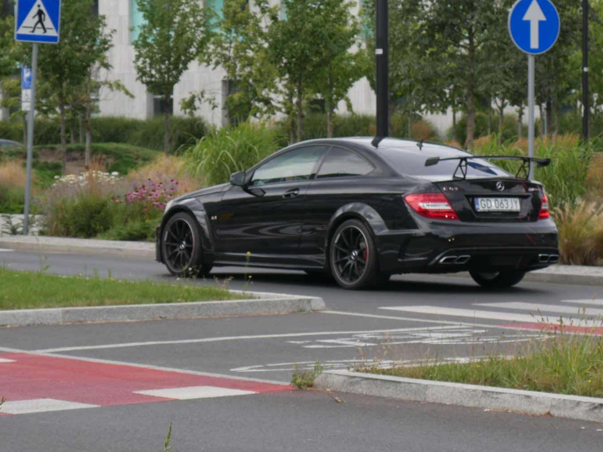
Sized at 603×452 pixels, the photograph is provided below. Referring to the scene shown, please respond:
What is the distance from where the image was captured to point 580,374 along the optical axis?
724 cm

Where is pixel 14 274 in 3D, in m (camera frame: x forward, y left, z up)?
(13.57, 2.66, -0.45)

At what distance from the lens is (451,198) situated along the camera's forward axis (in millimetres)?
13577

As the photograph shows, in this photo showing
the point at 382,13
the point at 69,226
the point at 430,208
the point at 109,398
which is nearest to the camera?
the point at 109,398

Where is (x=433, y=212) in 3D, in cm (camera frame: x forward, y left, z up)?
(1351, -123, 13)

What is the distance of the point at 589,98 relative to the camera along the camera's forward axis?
50898mm

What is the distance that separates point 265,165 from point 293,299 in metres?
3.39

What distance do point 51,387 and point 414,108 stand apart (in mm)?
26047

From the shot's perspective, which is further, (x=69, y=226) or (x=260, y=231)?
(x=69, y=226)

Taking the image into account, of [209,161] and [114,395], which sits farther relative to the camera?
[209,161]

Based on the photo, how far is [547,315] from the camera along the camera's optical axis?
39.3 feet

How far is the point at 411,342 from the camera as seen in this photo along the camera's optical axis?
9.83 meters

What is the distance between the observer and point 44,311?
1133 centimetres

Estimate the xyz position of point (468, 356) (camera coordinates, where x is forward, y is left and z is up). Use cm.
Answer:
(876, -102, -79)

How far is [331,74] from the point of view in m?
41.6

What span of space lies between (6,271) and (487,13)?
1900cm

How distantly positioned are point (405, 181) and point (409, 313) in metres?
2.01

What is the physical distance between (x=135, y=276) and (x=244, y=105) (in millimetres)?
29514

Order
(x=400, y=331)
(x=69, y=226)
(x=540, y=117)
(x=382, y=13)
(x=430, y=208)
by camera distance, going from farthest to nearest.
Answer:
(x=540, y=117)
(x=69, y=226)
(x=382, y=13)
(x=430, y=208)
(x=400, y=331)

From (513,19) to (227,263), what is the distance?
428 centimetres

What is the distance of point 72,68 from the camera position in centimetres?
4197

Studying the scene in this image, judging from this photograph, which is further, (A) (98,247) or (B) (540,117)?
(B) (540,117)

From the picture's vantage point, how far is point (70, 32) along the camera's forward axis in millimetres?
41499
